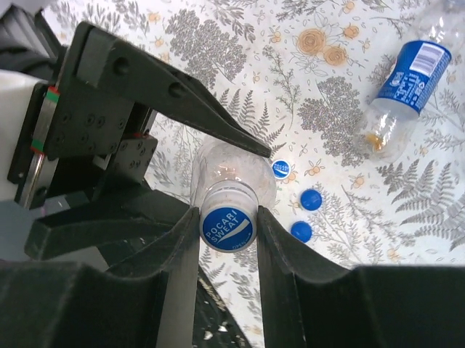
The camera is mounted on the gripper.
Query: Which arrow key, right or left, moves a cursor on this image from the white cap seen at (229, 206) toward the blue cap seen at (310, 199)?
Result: right
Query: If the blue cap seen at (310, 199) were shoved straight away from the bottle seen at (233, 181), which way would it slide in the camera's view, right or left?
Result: right
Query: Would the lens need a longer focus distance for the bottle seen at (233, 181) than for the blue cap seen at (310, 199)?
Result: no
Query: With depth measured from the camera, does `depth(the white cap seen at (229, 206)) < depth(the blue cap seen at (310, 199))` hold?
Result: yes
